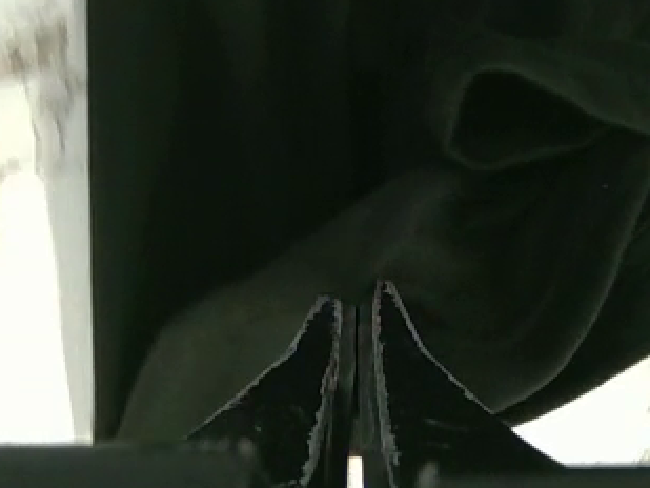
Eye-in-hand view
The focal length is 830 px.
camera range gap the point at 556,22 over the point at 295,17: 3.3 cm.
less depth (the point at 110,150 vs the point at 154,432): The point at 110,150.
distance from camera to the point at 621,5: 25.1 cm.
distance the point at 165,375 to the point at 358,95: 9.2 cm.
